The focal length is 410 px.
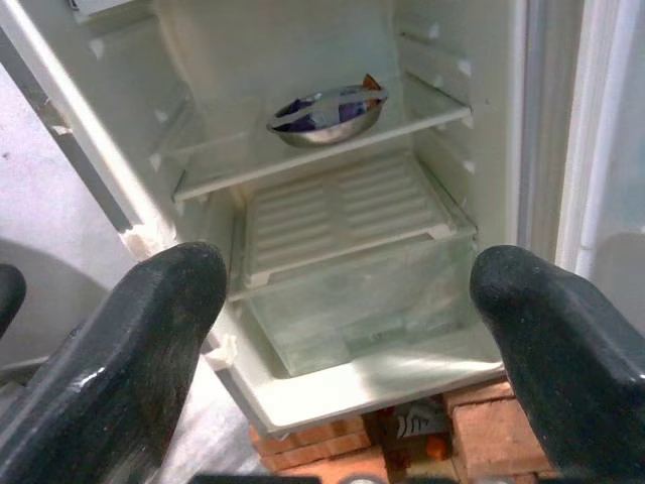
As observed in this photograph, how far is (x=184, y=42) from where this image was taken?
2.090 ft

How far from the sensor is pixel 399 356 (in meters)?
0.721

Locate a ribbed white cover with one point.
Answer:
(344, 213)

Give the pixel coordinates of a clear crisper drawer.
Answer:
[352, 312]

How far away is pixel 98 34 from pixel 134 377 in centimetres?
48.1

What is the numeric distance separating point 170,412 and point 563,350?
70mm

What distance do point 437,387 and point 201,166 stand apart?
0.505 metres

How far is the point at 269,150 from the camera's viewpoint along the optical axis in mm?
518

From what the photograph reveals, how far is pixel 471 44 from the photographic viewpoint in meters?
0.444

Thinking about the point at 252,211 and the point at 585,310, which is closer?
the point at 585,310

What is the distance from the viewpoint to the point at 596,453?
0.204 feet

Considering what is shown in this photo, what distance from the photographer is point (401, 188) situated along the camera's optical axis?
683mm

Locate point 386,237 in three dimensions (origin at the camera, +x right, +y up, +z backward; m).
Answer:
(0.090, 0.004, -0.594)

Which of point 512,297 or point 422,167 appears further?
point 422,167

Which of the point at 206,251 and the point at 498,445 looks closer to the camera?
the point at 206,251

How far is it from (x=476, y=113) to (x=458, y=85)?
0.159 feet

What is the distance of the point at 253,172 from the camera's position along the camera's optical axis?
509 mm

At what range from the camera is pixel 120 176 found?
408mm

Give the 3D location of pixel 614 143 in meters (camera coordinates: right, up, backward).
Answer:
(0.210, 0.070, -0.294)
